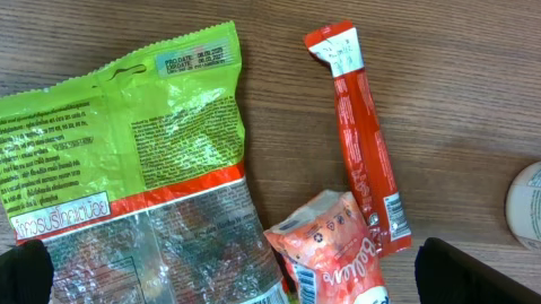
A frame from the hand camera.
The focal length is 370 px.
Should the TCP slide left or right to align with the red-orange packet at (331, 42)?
right
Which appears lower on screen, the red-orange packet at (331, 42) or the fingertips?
the fingertips
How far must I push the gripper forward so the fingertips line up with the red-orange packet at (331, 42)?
15.1 cm
